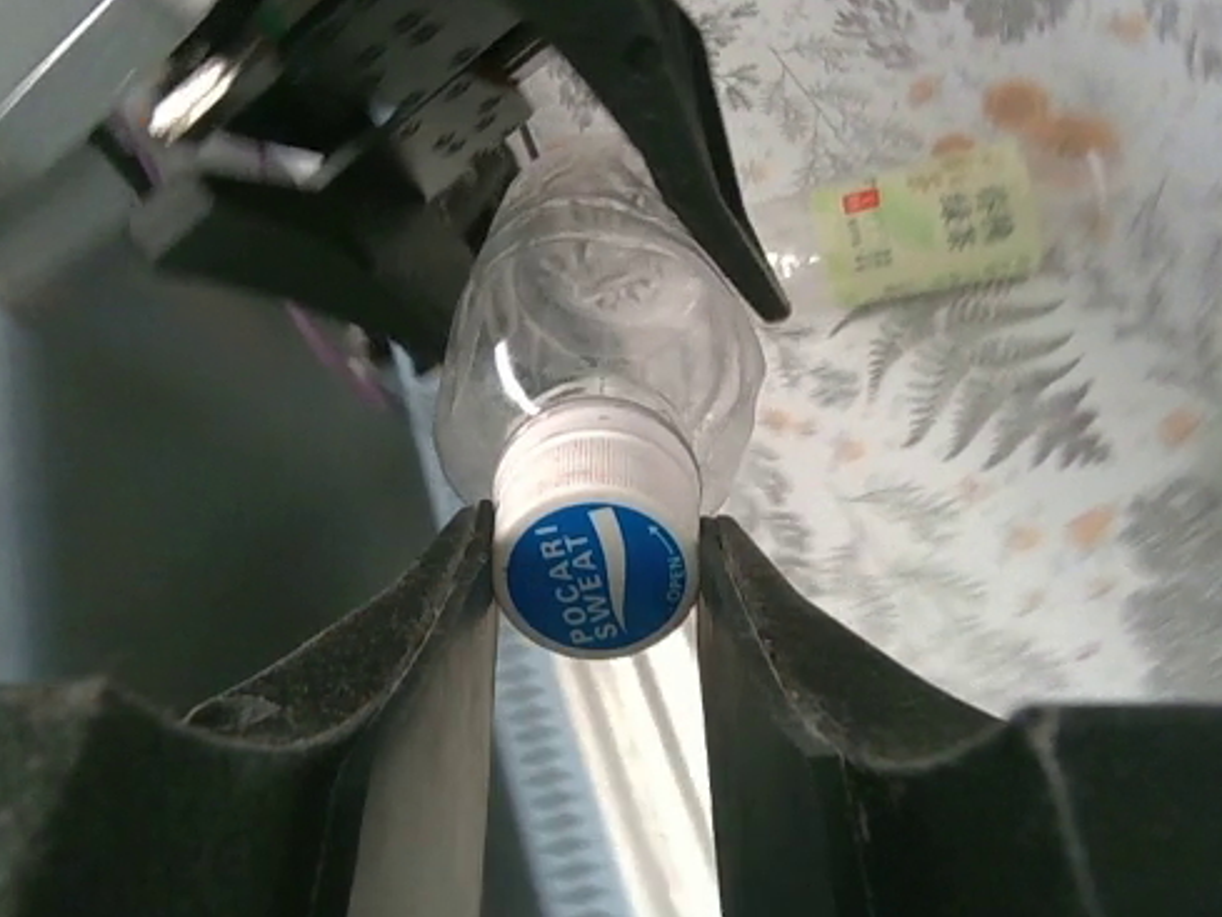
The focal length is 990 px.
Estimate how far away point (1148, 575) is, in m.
0.413
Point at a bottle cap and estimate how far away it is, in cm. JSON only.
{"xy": [596, 573], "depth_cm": 11.3}
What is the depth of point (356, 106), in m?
0.210
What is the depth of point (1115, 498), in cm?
42.9
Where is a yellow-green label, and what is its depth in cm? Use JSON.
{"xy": [928, 228], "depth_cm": 45.2}
